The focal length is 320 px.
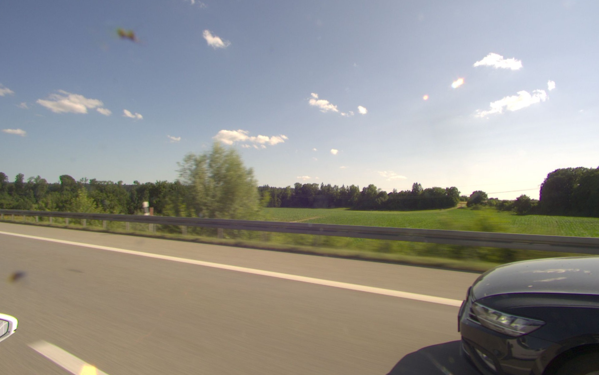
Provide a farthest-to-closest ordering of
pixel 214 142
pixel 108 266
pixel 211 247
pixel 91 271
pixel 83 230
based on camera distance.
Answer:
1. pixel 214 142
2. pixel 83 230
3. pixel 211 247
4. pixel 108 266
5. pixel 91 271

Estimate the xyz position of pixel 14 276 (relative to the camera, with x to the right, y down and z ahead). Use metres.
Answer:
(-5.48, 1.64, 6.10)

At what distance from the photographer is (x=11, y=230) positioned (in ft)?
45.7

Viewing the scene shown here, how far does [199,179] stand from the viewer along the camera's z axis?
18522mm

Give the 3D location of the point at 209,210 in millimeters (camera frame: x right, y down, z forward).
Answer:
(-4927, 1222, 17307)

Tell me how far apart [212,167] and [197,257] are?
12930 mm

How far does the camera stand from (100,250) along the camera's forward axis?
8911mm

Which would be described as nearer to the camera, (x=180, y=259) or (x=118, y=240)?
(x=180, y=259)

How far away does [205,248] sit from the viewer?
9239 mm

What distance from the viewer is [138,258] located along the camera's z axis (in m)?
7.76

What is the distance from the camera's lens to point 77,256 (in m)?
7.98

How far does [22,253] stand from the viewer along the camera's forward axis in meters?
8.41

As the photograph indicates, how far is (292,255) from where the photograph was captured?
822 centimetres

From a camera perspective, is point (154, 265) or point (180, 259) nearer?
point (154, 265)

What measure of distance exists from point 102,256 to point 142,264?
1.67 meters

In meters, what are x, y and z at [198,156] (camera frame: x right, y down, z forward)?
(-6.18, -1.79, 19.55)

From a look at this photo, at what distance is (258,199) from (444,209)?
11.9 m

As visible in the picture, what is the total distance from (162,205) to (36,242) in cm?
869

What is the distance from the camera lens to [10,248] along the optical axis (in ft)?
30.4

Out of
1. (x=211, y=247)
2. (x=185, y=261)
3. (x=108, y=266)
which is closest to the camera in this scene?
(x=108, y=266)

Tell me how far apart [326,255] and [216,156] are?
1352 centimetres

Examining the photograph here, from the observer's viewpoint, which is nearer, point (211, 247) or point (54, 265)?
point (54, 265)

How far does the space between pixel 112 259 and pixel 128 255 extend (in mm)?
573
